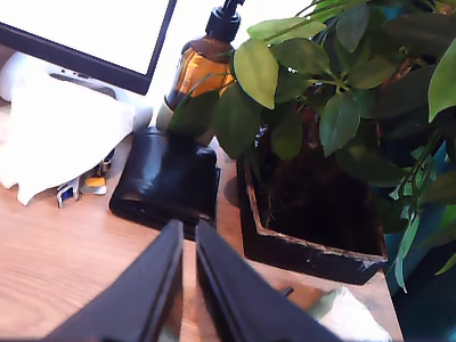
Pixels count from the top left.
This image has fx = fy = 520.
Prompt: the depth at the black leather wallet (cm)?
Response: 47 centimeters

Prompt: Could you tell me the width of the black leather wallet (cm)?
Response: 9 centimeters

